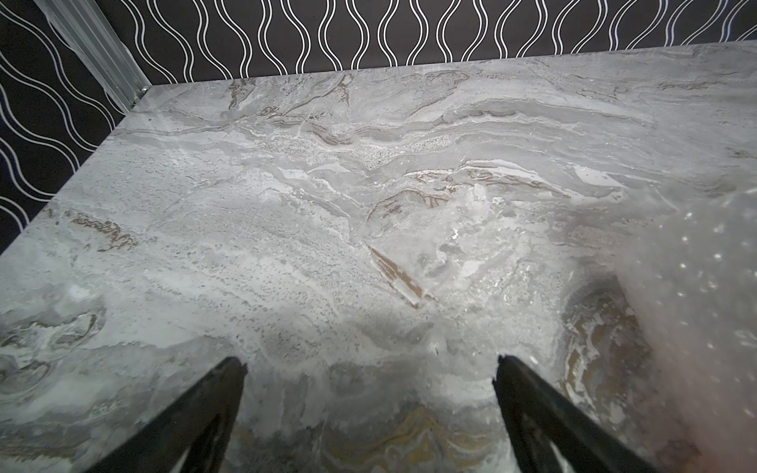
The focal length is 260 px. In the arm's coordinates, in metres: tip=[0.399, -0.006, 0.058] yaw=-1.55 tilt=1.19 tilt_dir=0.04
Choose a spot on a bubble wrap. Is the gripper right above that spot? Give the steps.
Bubble wrap: pixel (687, 267)
Where the gripper would land: (376, 402)
Error right in the image ≈ 0.199 m
Error up in the image ≈ 0.068 m
Image right, in the arm's axes = (cos(yaw), sin(yaw)) = (cos(-1.55), sin(-1.55)) = (0.021, -1.000)
Image up, in the arm's axes = (-sin(yaw), cos(yaw)) = (1.000, 0.021)
Move = error right × image right + error up × image up = 0.199 × (0.021, -1.000) + 0.068 × (1.000, 0.021) = (0.072, -0.198) m
Goal = tip + move = (0.399, -0.006) + (0.072, -0.198) = (0.471, -0.204) m
Length of the move = √(0.072² + (-0.198)²) = 0.211 m
Lined up (within 0.02 m)? 0.211 ≥ 0.02, so no
